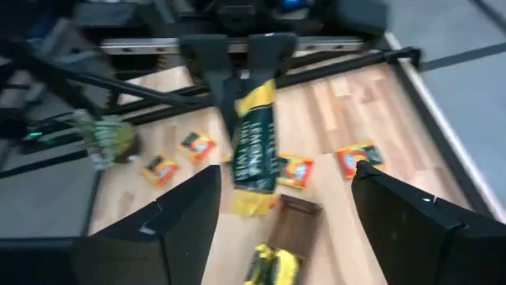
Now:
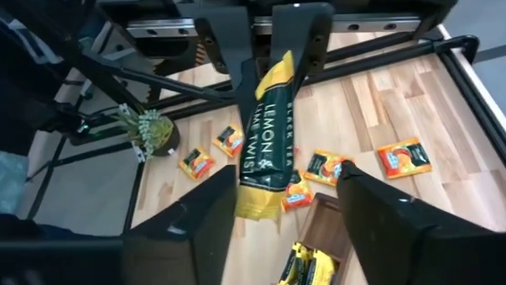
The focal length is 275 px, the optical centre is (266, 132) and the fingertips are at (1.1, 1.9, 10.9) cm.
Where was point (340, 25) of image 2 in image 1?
[300, 45]
